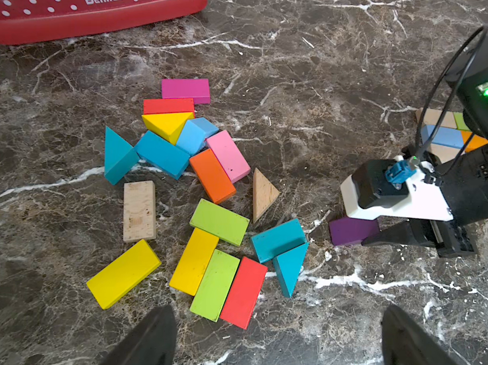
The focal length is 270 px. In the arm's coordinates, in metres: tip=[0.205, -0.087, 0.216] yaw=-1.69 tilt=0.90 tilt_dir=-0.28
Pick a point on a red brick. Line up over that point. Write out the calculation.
Red brick: pixel (243, 291)
Spot straight below the gripper: (237, 304)
Offset right in the image ~ 0.006 m
Offset up in the image ~ 0.012 m
Image right, in the arm's axes = (cos(yaw), sin(yaw)) = (cos(-1.69), sin(-1.69)) = (-0.119, -0.993)
Image up, in the arm's axes = (-sin(yaw), cos(yaw)) = (0.993, -0.119)
Move = offset right * image right + offset up * image up = 0.006 * (-0.119, -0.993) + 0.012 * (0.993, -0.119) = (0.011, -0.007) m
New position = tip + move = (0.205, -0.087) + (0.011, -0.007) = (0.216, -0.094) m
Distance to move = sqrt(0.011**2 + (-0.007)**2) = 0.013 m
Already lined up (within 0.02 m)? 0.013 < 0.02, so yes
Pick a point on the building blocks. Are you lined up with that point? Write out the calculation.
Building blocks: pixel (213, 174)
Spot straight below the gripper: (237, 304)
Offset right in the image ~ -0.036 m
Offset up in the image ~ 0.132 m
Image right, in the arm's axes = (cos(yaw), sin(yaw)) = (cos(-1.69), sin(-1.69)) = (-0.119, -0.993)
Image up, in the arm's axes = (-sin(yaw), cos(yaw)) = (0.993, -0.119)
Move = offset right * image right + offset up * image up = -0.036 * (-0.119, -0.993) + 0.132 * (0.993, -0.119) = (0.135, 0.020) m
New position = tip + move = (0.205, -0.087) + (0.135, 0.020) = (0.340, -0.067) m
Distance to move = sqrt(0.135**2 + 0.020**2) = 0.136 m
Lined up (within 0.02 m)? 0.136 >= 0.02, so no
